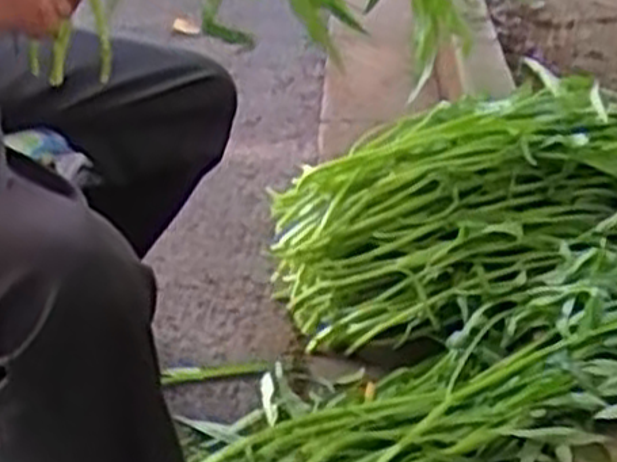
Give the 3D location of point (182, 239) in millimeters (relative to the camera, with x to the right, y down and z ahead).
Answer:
(-177, 11, 1501)

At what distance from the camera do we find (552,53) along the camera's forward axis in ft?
6.36

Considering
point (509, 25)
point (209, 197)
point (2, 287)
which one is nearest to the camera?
point (2, 287)

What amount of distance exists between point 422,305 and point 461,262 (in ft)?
0.22

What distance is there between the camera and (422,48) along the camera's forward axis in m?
1.03

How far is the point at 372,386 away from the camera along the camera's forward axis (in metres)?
1.16

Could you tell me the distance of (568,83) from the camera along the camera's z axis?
1.26m

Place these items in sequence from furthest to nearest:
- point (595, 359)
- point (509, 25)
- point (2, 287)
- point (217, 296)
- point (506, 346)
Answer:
1. point (509, 25)
2. point (217, 296)
3. point (506, 346)
4. point (595, 359)
5. point (2, 287)

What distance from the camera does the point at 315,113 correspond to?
184.4 cm

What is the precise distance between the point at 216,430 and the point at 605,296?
17.37 inches

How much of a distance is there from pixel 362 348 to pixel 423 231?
162 mm

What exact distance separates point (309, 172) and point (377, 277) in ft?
0.56

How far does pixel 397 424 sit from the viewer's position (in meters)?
1.07

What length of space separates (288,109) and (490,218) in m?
0.77

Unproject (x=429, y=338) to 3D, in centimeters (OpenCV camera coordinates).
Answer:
(14.1, 12.5, 120.4)

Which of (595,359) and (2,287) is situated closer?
(2,287)

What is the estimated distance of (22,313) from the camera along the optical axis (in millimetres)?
630

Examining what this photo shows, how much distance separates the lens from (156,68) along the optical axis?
3.500 ft

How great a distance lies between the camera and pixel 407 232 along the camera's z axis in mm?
1224

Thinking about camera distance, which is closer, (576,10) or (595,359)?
(595,359)

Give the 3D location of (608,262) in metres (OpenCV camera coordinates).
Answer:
(0.321, 0.034, 1.084)

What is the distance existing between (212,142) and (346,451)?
35.6cm

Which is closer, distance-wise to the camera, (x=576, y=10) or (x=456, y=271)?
(x=456, y=271)
